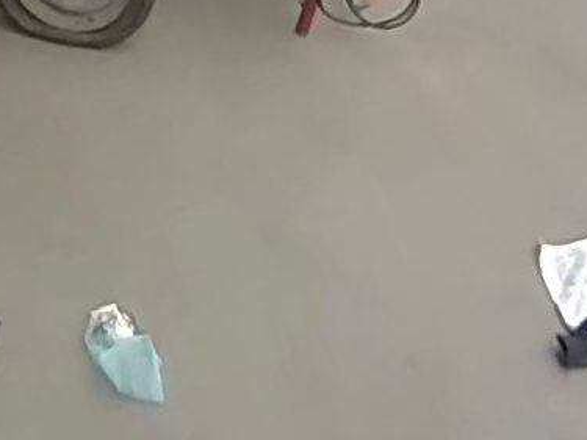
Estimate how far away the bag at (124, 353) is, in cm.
186.1
